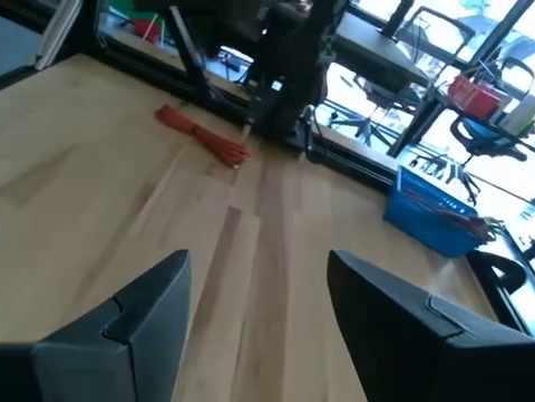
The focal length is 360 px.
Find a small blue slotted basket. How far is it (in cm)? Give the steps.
Pixel: (410, 216)
Opposite edges: (391, 191), (479, 245)
Size in the image = √((479 - 391)² + (245 - 191)²) = 103 px
Actual size ≈ 15.1 cm
Depth = focal length × actual size / size in the image = 360 × 15.1 / 103 = 52.8 cm
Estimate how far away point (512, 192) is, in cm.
348.5
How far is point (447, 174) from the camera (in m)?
3.212
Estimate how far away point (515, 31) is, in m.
3.082
